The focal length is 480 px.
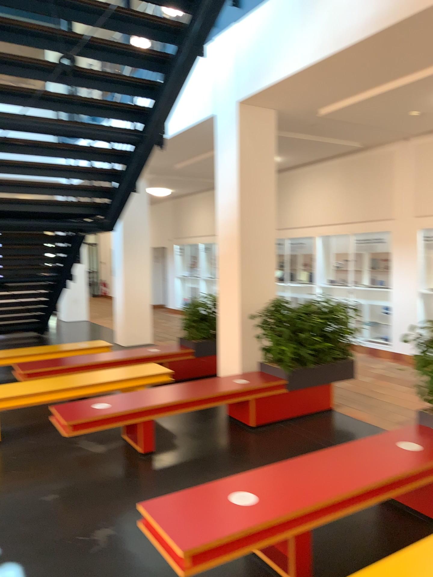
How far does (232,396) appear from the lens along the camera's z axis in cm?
455

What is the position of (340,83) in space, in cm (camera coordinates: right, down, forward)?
(121, -192, 464)

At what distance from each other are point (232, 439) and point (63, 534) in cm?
195

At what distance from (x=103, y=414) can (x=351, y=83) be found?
12.6ft

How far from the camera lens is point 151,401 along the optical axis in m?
4.36

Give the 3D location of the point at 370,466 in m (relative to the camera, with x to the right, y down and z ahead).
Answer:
(0.92, 1.10, 2.88)

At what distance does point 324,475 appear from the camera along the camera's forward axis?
9.09 feet

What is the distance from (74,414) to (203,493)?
186cm

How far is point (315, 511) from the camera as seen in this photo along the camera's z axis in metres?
2.49

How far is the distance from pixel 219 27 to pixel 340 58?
1145 mm

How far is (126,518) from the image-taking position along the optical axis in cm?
318

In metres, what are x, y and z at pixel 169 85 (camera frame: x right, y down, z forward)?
(-0.46, -1.94, 4.74)

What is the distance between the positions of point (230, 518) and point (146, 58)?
4026mm

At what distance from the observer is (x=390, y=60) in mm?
4324

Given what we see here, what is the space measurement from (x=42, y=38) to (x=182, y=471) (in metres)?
3.78

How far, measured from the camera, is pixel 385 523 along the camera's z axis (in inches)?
121

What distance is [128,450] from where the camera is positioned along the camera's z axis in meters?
4.30

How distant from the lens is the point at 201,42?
14.4ft
